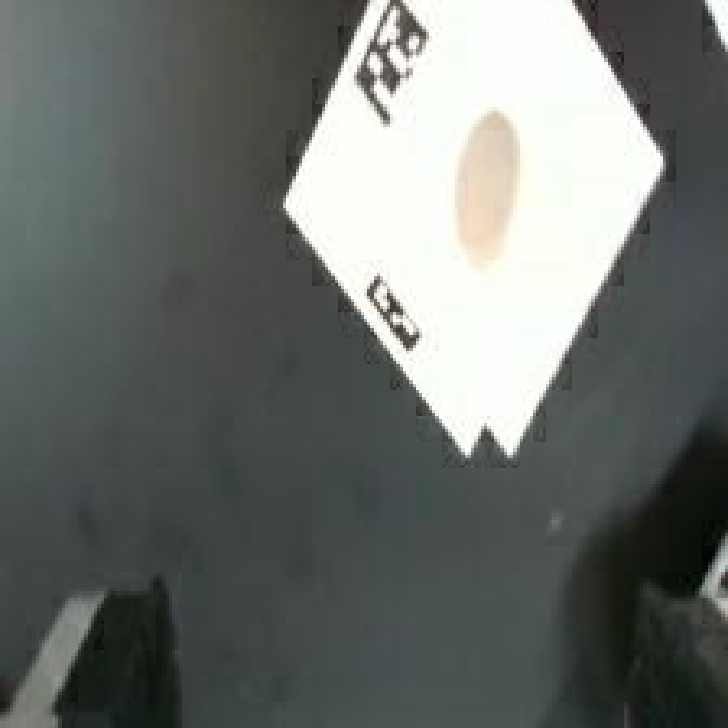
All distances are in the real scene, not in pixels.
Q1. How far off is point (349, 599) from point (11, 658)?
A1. 137 millimetres

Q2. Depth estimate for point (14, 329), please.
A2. 188 millimetres

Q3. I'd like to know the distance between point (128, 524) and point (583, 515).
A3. 182 millimetres

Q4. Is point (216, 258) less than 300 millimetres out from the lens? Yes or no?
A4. Yes

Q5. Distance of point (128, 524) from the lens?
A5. 201 millimetres

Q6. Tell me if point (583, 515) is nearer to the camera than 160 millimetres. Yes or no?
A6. No

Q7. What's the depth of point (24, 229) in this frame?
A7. 183 millimetres

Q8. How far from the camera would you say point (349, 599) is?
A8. 211 millimetres

